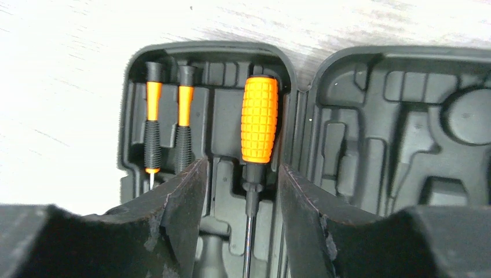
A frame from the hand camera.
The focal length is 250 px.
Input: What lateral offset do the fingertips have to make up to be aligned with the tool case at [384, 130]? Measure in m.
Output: 0.102 m right to line up with the tool case at [384, 130].
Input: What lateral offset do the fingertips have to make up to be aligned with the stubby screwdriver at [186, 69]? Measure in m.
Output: 0.046 m left to line up with the stubby screwdriver at [186, 69].
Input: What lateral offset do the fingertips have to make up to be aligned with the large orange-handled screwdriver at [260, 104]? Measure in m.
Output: 0.013 m right to line up with the large orange-handled screwdriver at [260, 104].
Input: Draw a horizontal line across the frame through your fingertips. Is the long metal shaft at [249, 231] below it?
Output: Yes.
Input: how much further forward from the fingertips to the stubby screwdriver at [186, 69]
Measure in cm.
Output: 9.0 cm ahead.
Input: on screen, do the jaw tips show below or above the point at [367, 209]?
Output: In the picture, the jaw tips are above the point at [367, 209].
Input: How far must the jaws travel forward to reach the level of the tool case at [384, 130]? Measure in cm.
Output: Something like 3.8 cm.
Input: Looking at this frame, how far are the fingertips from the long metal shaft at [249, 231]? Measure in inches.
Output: Something like 3.1 in.
